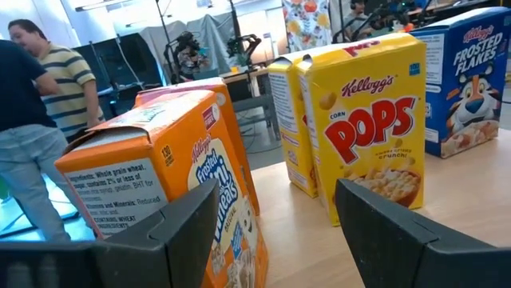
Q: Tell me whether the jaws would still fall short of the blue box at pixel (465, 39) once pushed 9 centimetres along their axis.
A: Yes.
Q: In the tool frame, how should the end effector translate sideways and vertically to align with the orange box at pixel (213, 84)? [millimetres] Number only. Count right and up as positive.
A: -42, 33
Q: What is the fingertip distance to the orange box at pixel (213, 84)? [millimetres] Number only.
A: 111
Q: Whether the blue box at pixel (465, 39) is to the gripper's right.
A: Yes.
